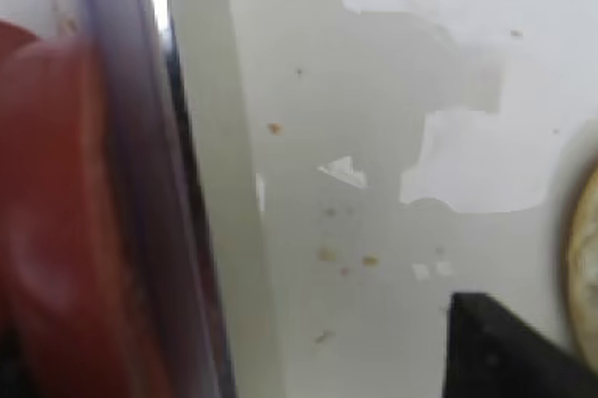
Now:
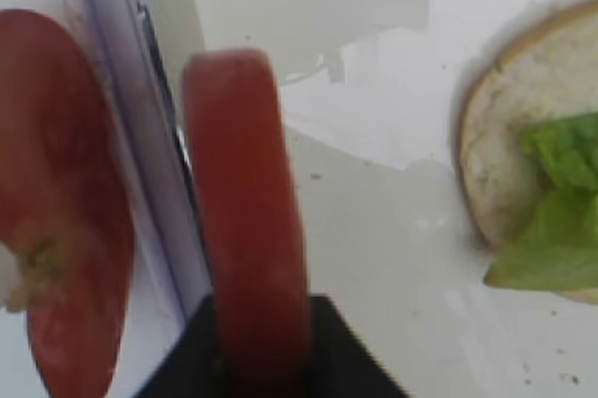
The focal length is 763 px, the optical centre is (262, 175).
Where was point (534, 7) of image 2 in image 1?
out of view
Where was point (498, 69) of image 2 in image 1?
out of view
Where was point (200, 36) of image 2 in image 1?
[234, 64]
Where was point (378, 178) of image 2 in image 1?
[450, 270]
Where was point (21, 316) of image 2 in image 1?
out of view
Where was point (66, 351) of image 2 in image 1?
out of view
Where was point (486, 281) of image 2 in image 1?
out of view
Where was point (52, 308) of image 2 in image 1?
out of view
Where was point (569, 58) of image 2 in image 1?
out of view
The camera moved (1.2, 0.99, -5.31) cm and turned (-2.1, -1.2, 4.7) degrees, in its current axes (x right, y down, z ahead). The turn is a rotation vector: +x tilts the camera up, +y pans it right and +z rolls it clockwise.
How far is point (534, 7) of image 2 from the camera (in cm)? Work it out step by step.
In image 1: out of view, so can't triangulate
Estimated depth ≈ 19.8 cm
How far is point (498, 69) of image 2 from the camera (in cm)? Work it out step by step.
In image 1: out of view, so can't triangulate
Estimated depth ≈ 19.7 cm
